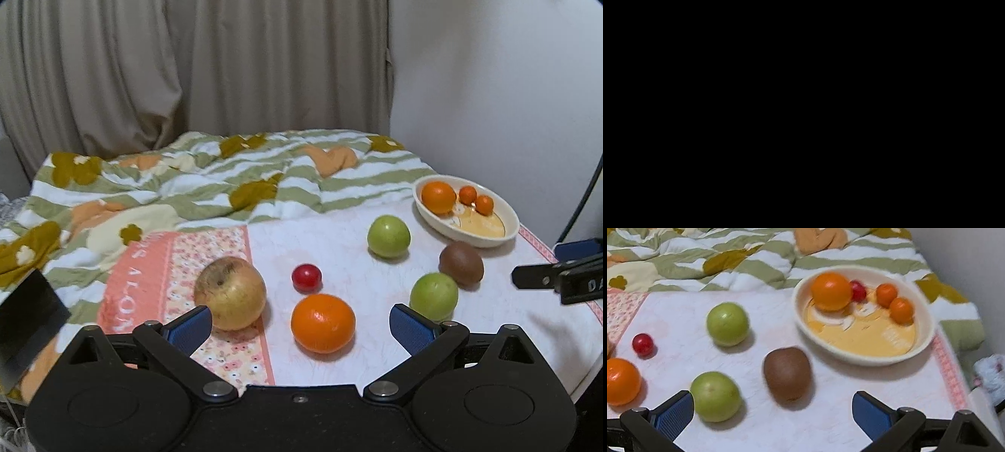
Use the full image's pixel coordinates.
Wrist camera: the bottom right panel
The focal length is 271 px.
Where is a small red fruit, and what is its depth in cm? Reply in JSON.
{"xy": [858, 291], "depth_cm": 38.4}
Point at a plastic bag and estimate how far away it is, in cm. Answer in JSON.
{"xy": [994, 375], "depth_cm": 56.8}
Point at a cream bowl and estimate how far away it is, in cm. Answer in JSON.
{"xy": [926, 339], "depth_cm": 29.3}
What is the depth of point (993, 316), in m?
0.645
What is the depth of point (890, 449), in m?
0.066
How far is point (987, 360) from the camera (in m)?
0.611
